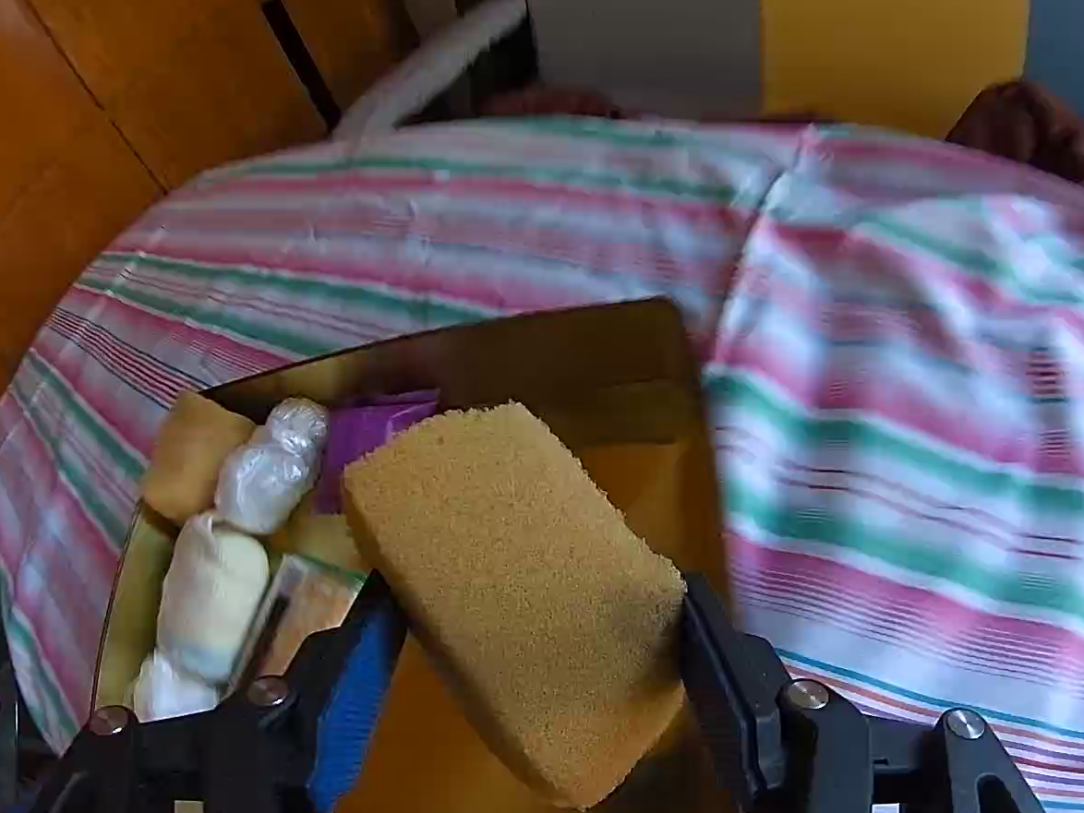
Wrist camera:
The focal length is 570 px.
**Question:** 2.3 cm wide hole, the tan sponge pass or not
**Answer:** no

